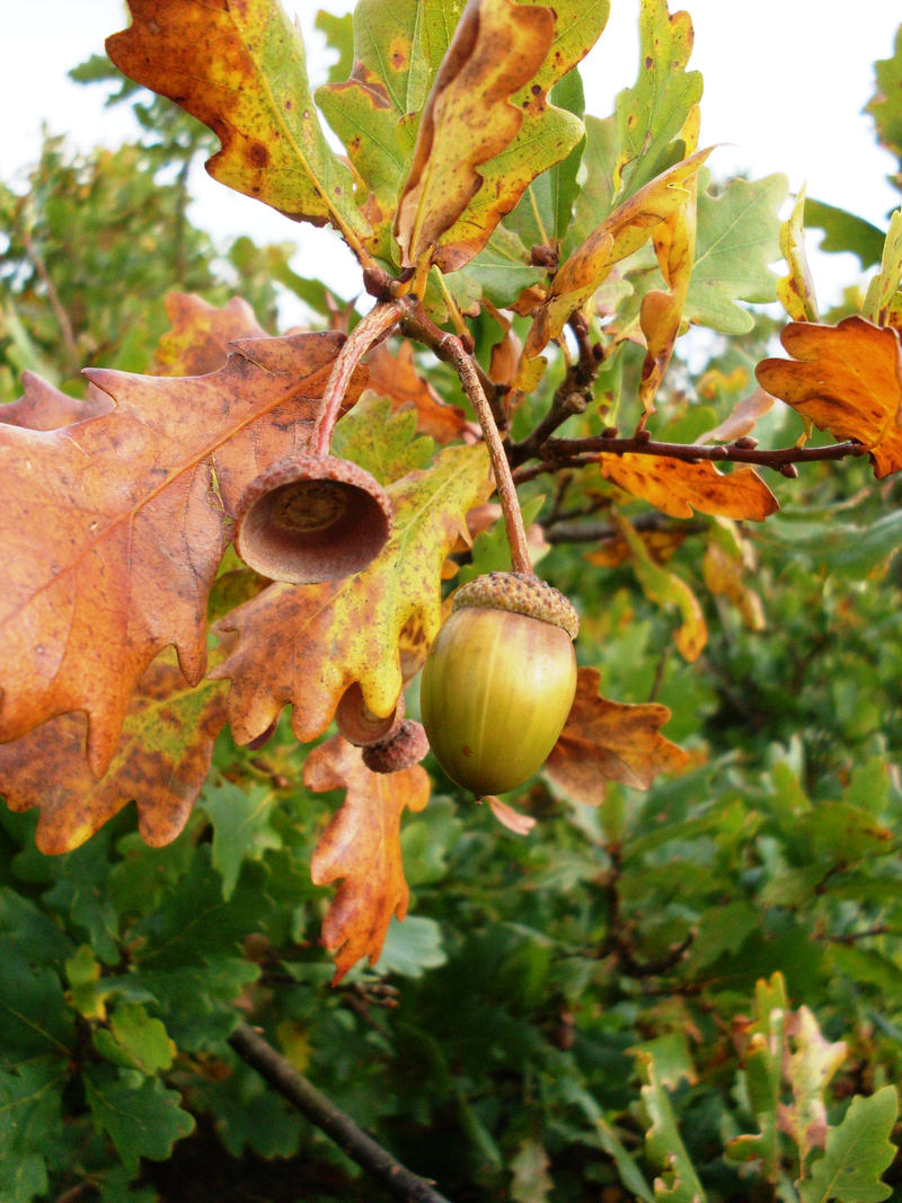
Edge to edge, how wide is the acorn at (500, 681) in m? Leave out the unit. 0.018
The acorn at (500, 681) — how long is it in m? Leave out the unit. 0.027
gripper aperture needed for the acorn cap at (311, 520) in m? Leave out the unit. 0.017
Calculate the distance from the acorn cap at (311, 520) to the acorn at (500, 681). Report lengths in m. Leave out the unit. 0.030
